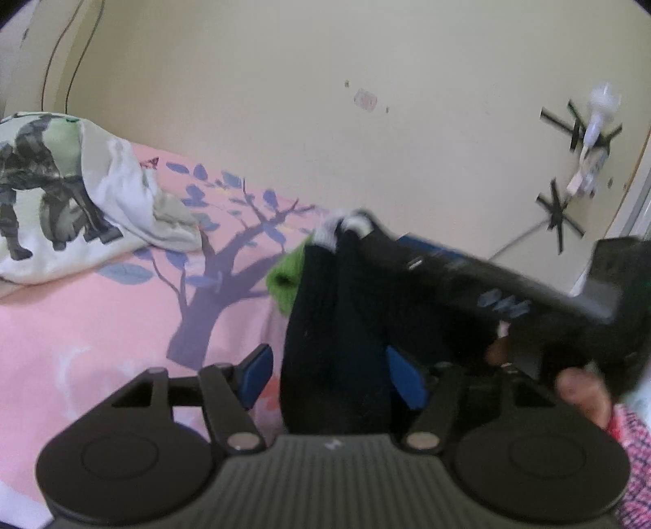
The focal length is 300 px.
Work out how far the spot at pixel (206, 208) is from the camera's viewpoint.

Approximately 33.6 centimetres

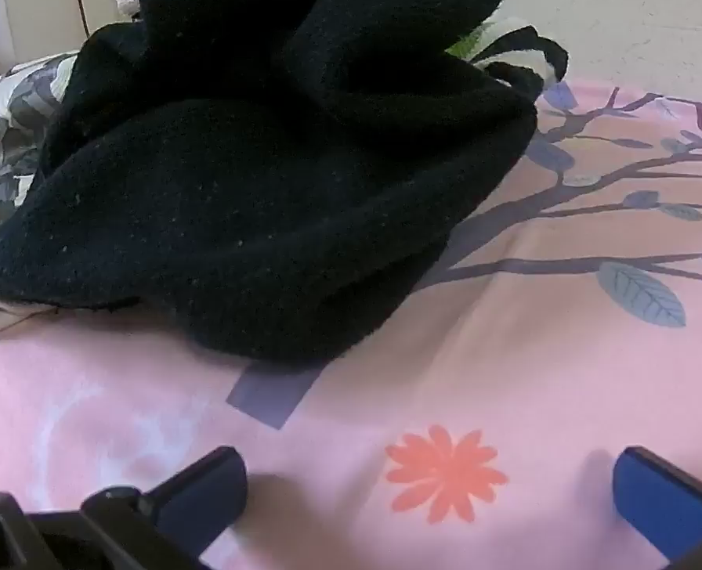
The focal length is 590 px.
Work out how far the pink floral bedsheet located at (579, 344) is from the camera's viewpoint.

Approximately 16.9 centimetres

